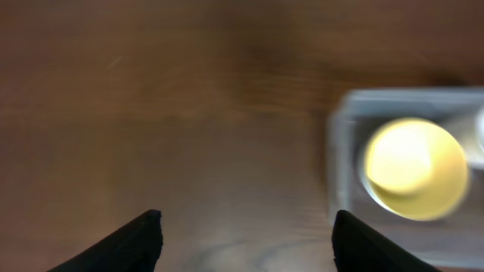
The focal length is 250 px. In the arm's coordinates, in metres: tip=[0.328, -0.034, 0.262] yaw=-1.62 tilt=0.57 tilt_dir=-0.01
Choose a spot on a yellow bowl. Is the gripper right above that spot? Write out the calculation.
Yellow bowl: at (414, 167)
Spot straight below the gripper: (246, 180)
Offset right in the picture ≈ 0.234 m
Offset up in the picture ≈ 0.023 m
Picture right, in the arm's axes = (cos(yaw), sin(yaw)) = (cos(-1.62), sin(-1.62)) = (-0.049, -0.999)
Picture up, in the arm's axes = (-sin(yaw), cos(yaw)) = (0.999, -0.049)
Move = offset right × picture right + offset up × picture up = 0.234 × (-0.049, -0.999) + 0.023 × (0.999, -0.049) = (0.012, -0.235) m
Goal = tip + move = (0.328, -0.034) + (0.012, -0.235) = (0.340, -0.269) m
Length of the move = √(0.012² + (-0.235)²) = 0.235 m
Lined up (within 0.02 m)? 0.235 ≥ 0.02, so no
